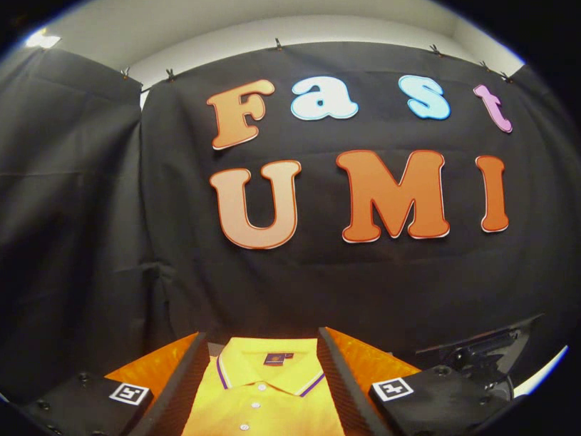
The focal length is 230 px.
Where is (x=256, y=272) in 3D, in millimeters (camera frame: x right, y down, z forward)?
(-121, 225, 810)

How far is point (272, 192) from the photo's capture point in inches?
31.26

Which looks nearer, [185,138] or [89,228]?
[89,228]

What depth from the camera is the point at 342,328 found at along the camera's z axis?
0.72m

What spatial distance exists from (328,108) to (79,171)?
930 mm

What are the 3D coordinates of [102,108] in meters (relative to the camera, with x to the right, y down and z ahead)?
(-0.747, -0.565, 0.625)

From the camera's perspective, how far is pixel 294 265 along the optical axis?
771 millimetres

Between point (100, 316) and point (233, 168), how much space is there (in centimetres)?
80.9

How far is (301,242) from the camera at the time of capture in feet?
2.51

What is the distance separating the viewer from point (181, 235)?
858 mm

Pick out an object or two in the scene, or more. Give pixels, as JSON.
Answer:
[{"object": "bright light", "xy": [43, 39]}, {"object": "small square black-and-white marker", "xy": [130, 393]}, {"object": "yellow polo shirt", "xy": [260, 423]}, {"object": "black cloth wall", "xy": [36, 209]}]

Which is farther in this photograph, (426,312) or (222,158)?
(222,158)

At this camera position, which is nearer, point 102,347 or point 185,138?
point 102,347

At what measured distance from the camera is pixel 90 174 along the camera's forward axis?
59.3cm

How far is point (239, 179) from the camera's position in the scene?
82.3cm

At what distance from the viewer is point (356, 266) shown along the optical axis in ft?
2.34

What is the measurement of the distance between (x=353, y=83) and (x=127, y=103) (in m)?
0.98

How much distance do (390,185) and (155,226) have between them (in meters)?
0.89
